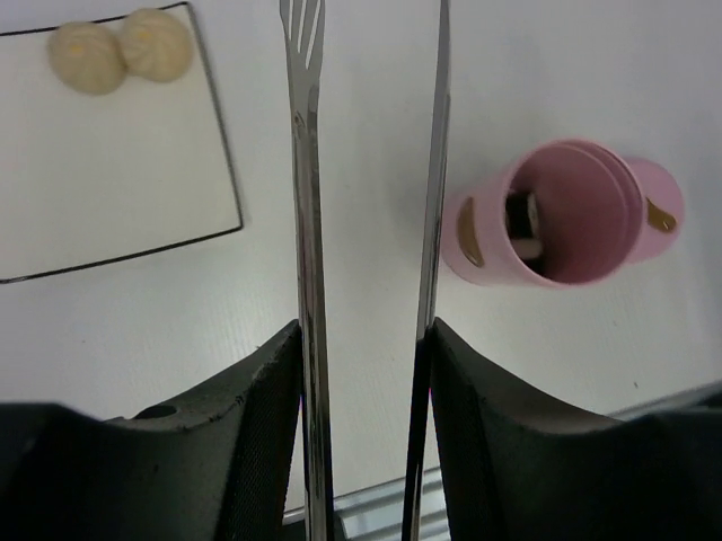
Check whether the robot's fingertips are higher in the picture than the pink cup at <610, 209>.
No.
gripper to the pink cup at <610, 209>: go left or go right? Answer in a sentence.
To bring the tool in line with the pink cup at <610, 209>, nudge it right.
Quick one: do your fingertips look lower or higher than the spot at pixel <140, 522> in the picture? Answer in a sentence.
In the picture, the fingertips appear higher than the spot at pixel <140, 522>.
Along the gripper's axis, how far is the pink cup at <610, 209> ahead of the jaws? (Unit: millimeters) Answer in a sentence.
The axial distance from the jaws to the pink cup at <610, 209> is 165 mm.
